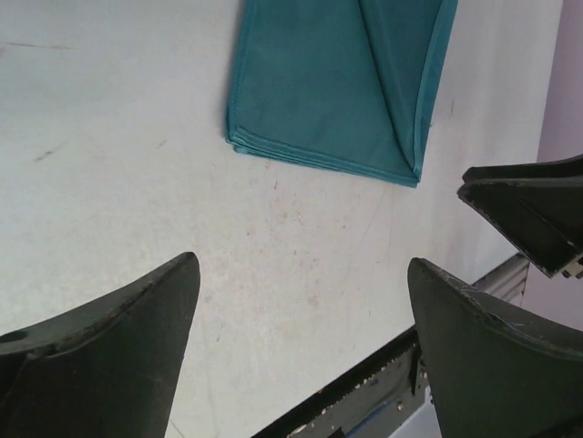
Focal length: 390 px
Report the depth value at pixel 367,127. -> 351mm.
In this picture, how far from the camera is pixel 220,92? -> 254mm.
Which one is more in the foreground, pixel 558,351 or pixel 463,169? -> Pixel 558,351.
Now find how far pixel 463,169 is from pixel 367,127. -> 214mm.
